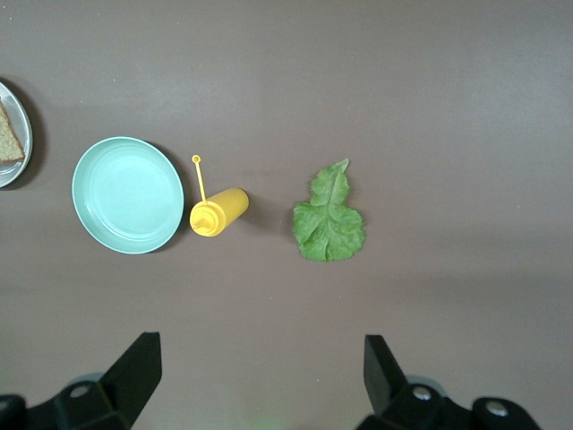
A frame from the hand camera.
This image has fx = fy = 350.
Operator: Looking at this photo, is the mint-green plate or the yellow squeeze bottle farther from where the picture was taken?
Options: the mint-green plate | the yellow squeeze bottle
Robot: the mint-green plate
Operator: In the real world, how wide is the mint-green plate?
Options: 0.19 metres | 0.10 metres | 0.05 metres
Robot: 0.19 metres
